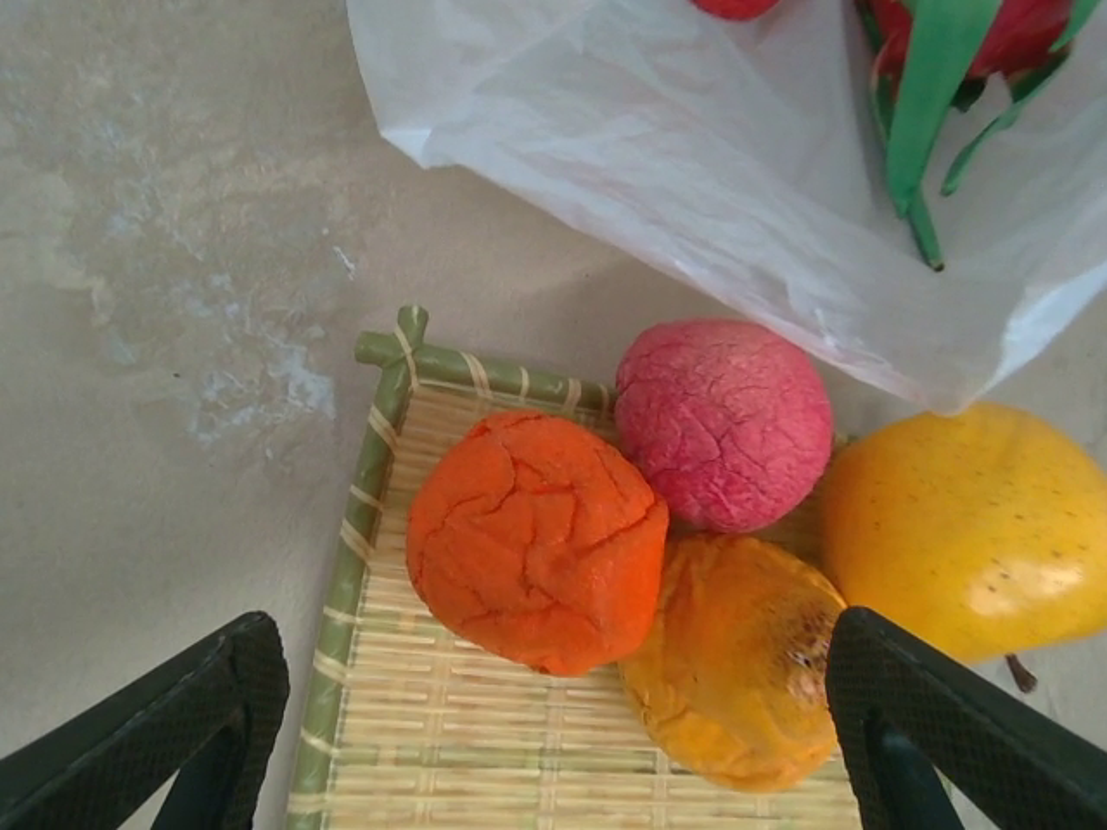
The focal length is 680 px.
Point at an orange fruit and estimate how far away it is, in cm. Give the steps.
Pixel: (538, 561)
Opposite edges: (424, 483), (656, 599)
Size in pixels = √((656 - 424)² + (599 - 483)²) = 259 px
Actual size ≈ 6.0 cm
Depth = focal length · actual size / size in pixels = 680 · 6.0 / 259 = 15.8 cm
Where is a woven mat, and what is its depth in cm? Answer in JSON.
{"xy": [372, 502], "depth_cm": 18.7}
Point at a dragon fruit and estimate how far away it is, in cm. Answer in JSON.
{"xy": [1004, 35], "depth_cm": 26.0}
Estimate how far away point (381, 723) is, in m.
0.182
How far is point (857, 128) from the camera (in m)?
0.291
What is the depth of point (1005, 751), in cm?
6.1
